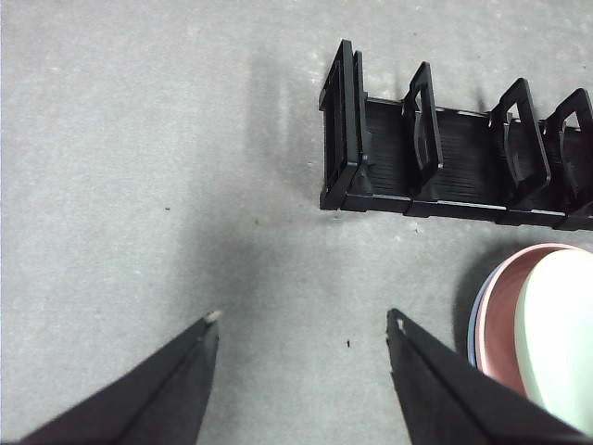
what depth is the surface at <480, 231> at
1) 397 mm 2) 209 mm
1
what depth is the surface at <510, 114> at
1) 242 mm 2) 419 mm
2
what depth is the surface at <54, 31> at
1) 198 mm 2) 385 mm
2
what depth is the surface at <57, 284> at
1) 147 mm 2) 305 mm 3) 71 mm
2
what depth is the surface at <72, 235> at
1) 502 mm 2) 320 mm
2
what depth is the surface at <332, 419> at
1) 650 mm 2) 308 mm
2
